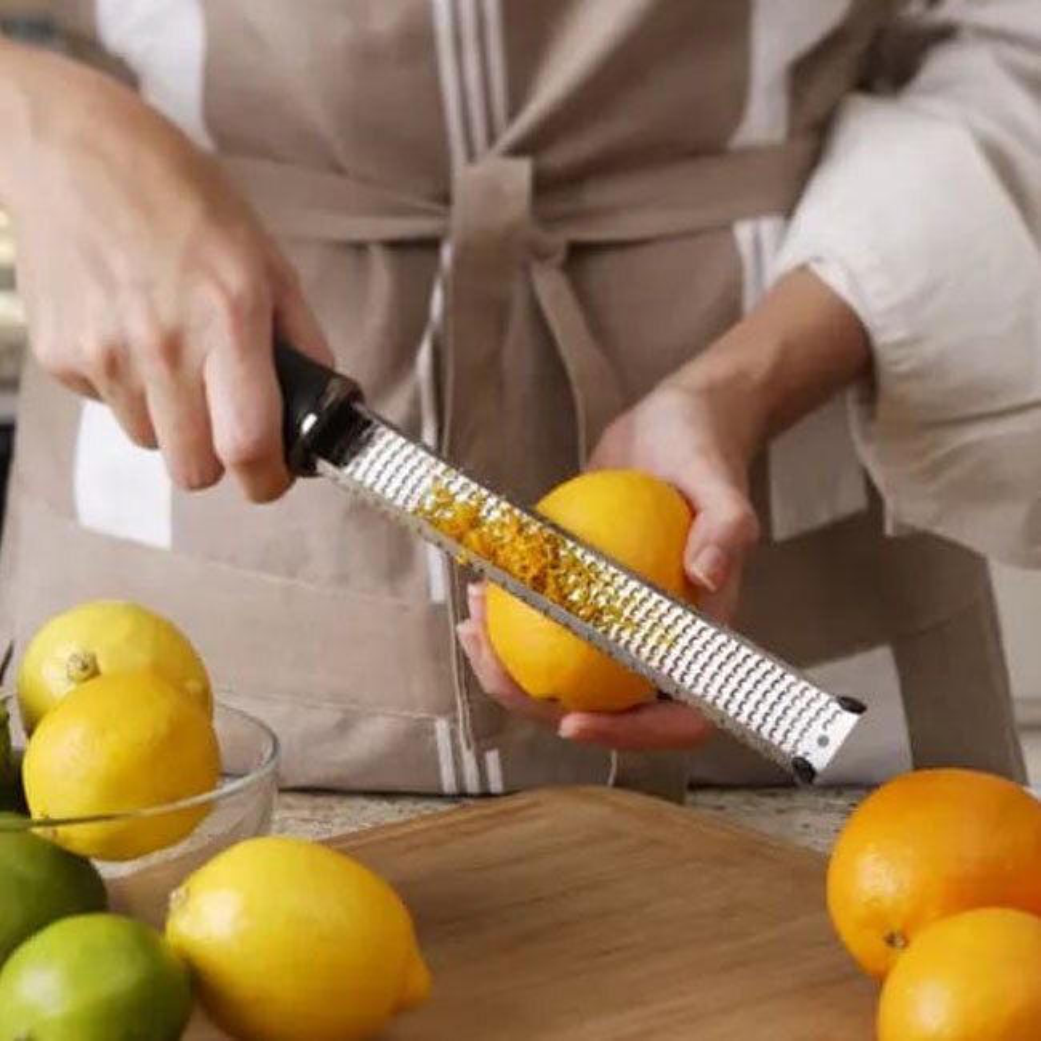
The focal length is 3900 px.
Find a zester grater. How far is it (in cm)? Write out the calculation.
Location: (631, 602)
Edges: (276, 367), (838, 747)
Apparent span = sqrt((838 - 276)^2 + (747 - 367)^2) = 678 px
True span ≈ 22.5 cm
Distance from the camera = focal length * true span / apparent span = 3900 * 22.5 / 678 = 129.4 cm
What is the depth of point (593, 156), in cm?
155.1
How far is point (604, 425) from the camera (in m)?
1.535
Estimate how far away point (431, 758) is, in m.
1.554
